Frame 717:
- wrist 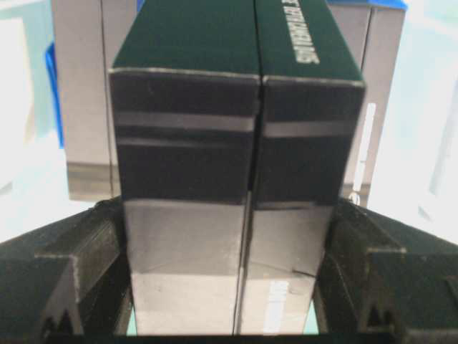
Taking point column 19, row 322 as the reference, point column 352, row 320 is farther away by 3.8 centimeters.
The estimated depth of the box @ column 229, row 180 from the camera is 11.1 centimeters.
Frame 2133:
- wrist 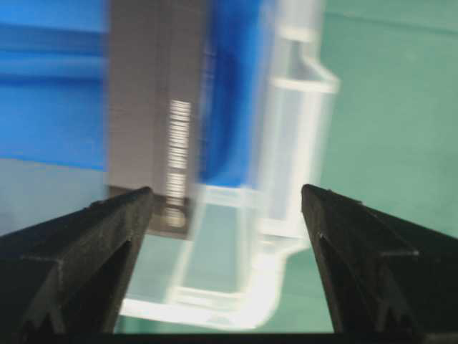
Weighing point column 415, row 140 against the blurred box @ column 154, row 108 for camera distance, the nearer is the blurred box @ column 154, row 108.
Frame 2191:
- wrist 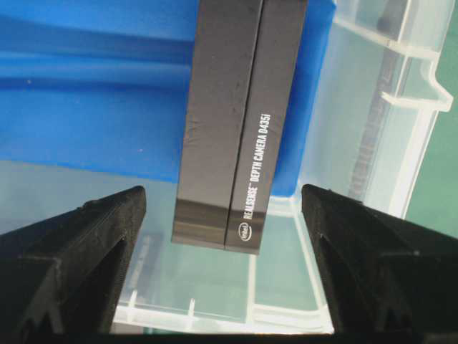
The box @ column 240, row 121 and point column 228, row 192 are 4.0 centimeters apart.
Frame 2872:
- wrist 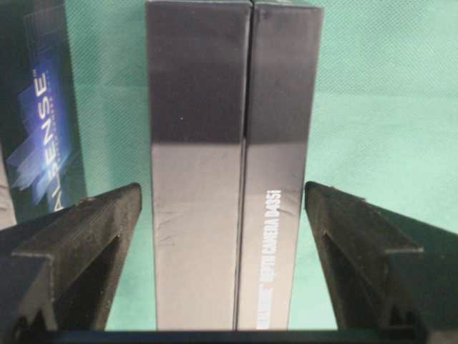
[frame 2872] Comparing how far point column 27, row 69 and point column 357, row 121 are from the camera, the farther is point column 357, row 121.
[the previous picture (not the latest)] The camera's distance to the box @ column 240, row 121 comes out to 24.5 centimeters.
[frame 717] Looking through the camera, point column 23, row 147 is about 33.8 centimeters away.
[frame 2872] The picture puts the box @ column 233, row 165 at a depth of 15.2 centimeters.
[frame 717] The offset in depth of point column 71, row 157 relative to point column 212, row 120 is 21.7 centimeters.
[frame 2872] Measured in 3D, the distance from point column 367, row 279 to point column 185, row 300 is 8.6 centimeters.
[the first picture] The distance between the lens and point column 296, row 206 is 11.7 centimeters.
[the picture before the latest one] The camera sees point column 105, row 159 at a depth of 35.6 centimeters.
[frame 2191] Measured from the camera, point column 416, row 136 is 19.7 centimeters away.
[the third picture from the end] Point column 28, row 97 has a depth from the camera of 34.9 centimeters.
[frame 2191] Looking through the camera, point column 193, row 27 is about 30.9 centimeters away.
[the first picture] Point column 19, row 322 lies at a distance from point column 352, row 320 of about 7.7 centimeters.
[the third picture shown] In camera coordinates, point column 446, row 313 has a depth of 7.8 centimeters.
